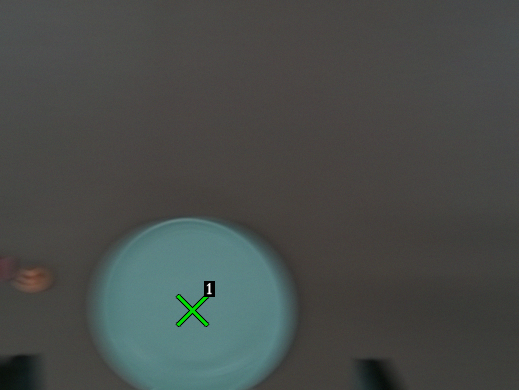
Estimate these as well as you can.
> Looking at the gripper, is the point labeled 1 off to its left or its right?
left
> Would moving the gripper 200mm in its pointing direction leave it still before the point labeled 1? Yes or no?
yes
